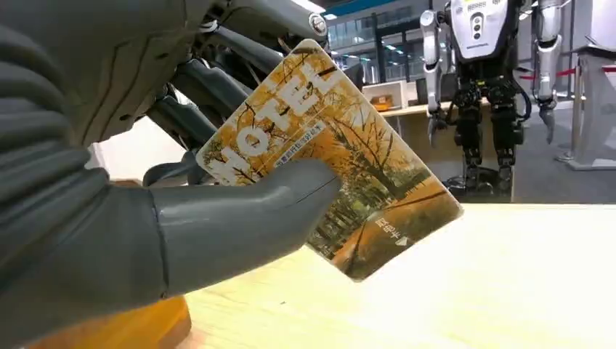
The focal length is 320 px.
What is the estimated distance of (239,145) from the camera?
12.6 cm

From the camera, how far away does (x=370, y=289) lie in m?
0.317

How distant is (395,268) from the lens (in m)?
0.349
